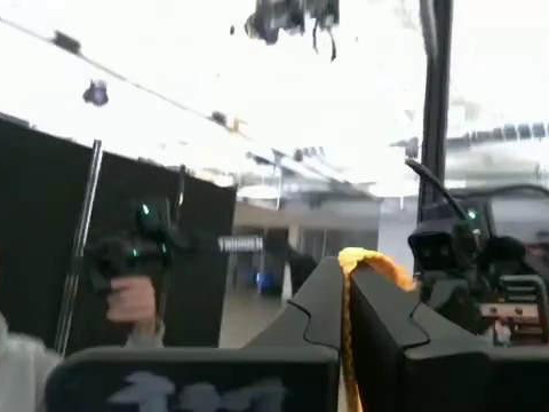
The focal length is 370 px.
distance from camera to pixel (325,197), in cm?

~388.5 centimeters.

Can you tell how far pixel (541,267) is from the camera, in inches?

~15.2 inches.

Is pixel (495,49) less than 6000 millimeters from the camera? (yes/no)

Yes.

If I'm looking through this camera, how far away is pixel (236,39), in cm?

~276.3 centimeters.

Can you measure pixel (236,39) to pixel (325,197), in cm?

~179.5 centimeters.

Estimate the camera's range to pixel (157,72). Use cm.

~300.0 centimeters.

